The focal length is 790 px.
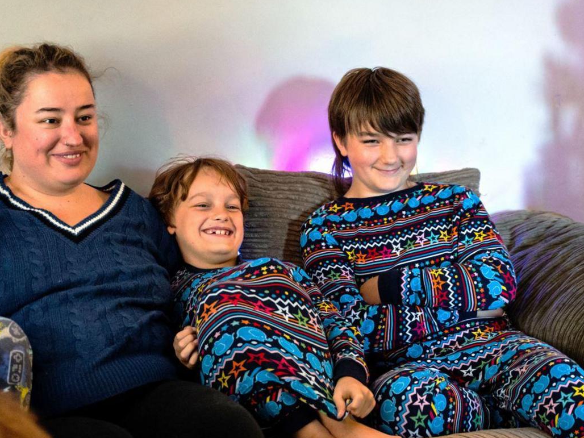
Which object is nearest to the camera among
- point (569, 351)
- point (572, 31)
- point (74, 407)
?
point (74, 407)

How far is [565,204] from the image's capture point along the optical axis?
261cm

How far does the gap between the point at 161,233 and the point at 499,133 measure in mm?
1217

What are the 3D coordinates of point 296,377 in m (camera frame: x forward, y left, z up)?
(1.36, -0.01, -0.27)

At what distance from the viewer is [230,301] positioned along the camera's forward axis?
1.46 meters

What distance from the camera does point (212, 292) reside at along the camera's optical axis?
4.94 feet

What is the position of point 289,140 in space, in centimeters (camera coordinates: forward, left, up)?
(226, 1, 22)

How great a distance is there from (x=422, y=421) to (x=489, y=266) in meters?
0.43

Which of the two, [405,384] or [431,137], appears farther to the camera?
[431,137]

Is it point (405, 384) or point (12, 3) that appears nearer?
point (405, 384)

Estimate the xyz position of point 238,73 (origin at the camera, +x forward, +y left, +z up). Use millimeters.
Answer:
(2165, 147, 399)

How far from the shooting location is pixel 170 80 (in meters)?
2.09

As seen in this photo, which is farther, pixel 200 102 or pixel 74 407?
pixel 200 102

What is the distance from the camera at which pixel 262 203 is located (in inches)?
77.3

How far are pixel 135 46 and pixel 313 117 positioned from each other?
55 centimetres

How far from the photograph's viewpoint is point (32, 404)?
137cm

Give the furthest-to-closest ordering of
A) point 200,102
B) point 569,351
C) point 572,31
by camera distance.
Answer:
point 572,31
point 200,102
point 569,351

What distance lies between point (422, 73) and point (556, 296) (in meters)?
0.83

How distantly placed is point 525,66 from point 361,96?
828 mm

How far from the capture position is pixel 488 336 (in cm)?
174

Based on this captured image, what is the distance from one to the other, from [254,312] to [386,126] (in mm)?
633

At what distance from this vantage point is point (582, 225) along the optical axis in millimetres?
2123

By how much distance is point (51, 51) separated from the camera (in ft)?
5.31
